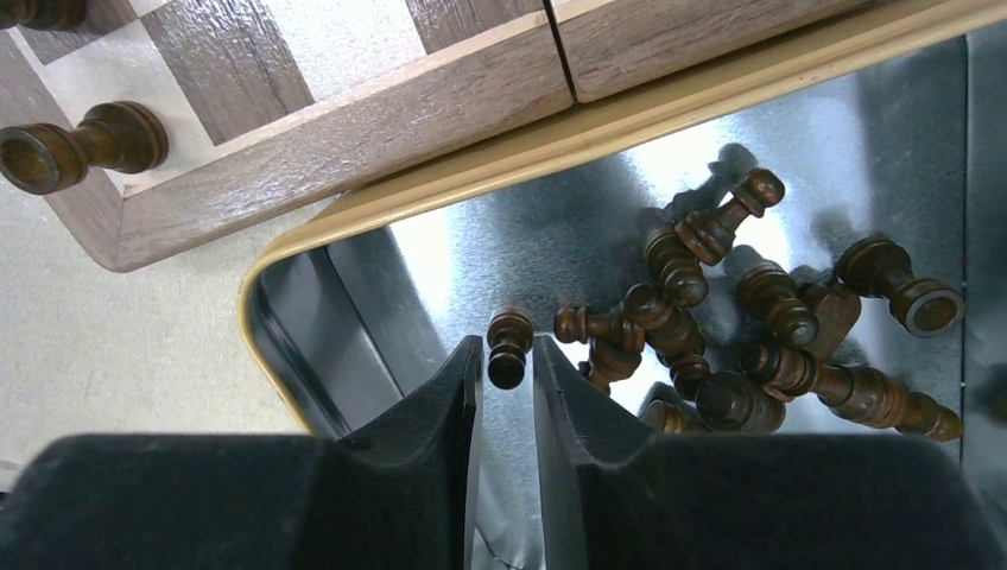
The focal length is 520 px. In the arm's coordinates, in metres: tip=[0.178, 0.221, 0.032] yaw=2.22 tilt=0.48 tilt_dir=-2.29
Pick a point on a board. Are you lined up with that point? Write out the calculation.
Board: at (309, 94)
Going straight down, the gripper lands at: (507, 346)
Error right in the image ≈ -0.046 m
Error up in the image ≈ 0.069 m
Image right, in the arm's axes = (cos(yaw), sin(yaw)) = (cos(2.22), sin(2.22)) = (-0.605, 0.797)
Image up, in the arm's axes = (-sin(yaw), cos(yaw)) = (-0.797, -0.605)
Move = error right × image right + error up × image up = -0.046 × (-0.605, 0.797) + 0.069 × (-0.797, -0.605) = (-0.027, -0.078) m
Target = tip + move = (0.178, 0.221) + (-0.027, -0.078) = (0.151, 0.143) m
Length of the move = √((-0.027)² + (-0.078)²) = 0.083 m
Lined up (within 0.02 m)? 0.083 ≥ 0.02, so no
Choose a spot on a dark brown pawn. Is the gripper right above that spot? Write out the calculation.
Dark brown pawn: at (875, 264)
Going straight down, the gripper lands at: (507, 346)
Error right in the image ≈ 0.102 m
Error up in the image ≈ 0.024 m
Image right, in the arm's axes = (cos(yaw), sin(yaw)) = (cos(2.22), sin(2.22)) = (-0.605, 0.797)
Image up, in the arm's axes = (-sin(yaw), cos(yaw)) = (-0.797, -0.605)
Move = error right × image right + error up × image up = 0.102 × (-0.605, 0.797) + 0.024 × (-0.797, -0.605) = (-0.081, 0.067) m
Target = tip + move = (0.178, 0.221) + (-0.081, 0.067) = (0.097, 0.288) m
Length of the move = √((-0.081)² + 0.067²) = 0.105 m
Lined up (within 0.02 m)? 0.105 ≥ 0.02, so no
